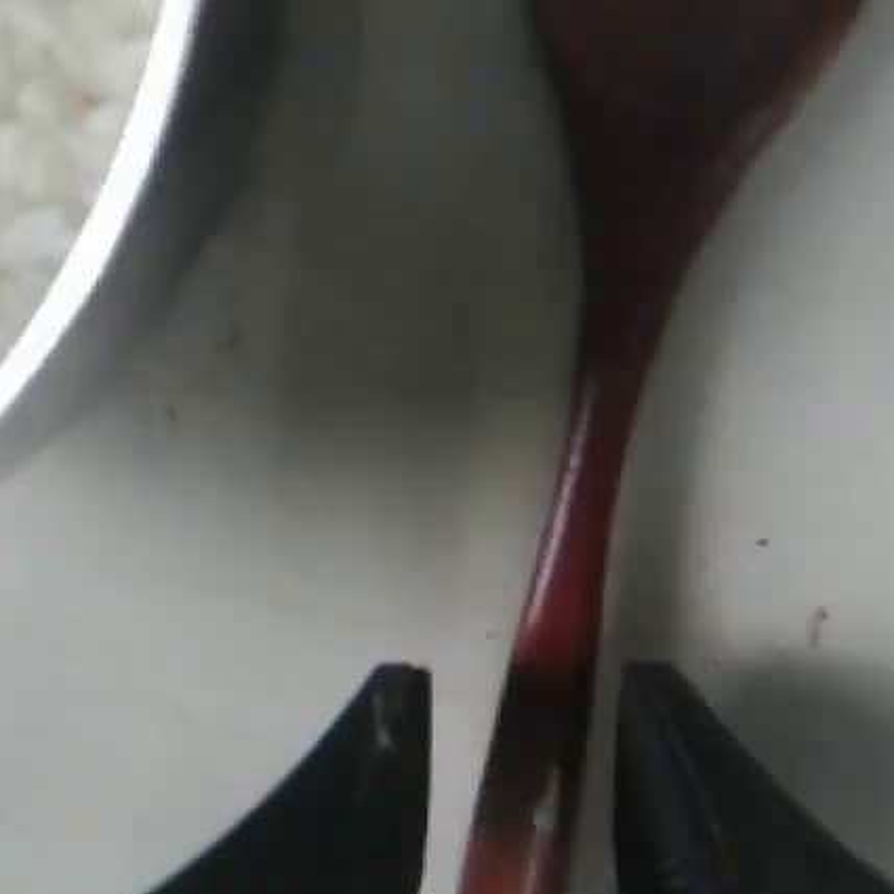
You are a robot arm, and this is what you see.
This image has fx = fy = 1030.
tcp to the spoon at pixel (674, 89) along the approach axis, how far 2.4 cm.
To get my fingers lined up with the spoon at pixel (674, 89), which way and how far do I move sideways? 1.7 cm to the right.
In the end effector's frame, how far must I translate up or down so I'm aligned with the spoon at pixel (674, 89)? 7.0 cm up.
